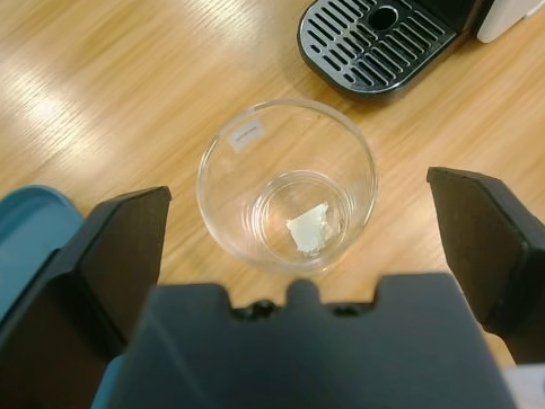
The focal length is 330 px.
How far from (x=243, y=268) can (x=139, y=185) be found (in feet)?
0.309

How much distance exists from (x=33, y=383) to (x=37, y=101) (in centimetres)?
27.2

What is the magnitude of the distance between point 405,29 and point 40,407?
239mm

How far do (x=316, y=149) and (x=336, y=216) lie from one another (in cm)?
4.7

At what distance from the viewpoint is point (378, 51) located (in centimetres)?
20.4

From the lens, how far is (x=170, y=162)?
0.780 ft

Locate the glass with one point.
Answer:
(288, 222)

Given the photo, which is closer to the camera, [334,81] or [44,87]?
[334,81]

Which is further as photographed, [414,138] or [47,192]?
[47,192]

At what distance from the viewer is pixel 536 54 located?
210 millimetres

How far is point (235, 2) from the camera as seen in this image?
0.264 m

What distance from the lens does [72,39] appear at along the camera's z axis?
0.283 meters

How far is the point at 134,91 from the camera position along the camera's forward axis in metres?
0.259

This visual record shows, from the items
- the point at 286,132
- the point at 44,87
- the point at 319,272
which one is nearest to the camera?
the point at 319,272

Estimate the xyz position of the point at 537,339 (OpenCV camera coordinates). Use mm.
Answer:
(58, 30, 68)

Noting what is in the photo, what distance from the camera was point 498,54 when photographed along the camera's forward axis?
21.5cm

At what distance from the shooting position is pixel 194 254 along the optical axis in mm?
217

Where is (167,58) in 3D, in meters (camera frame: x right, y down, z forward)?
(-0.078, -0.110, 0.262)
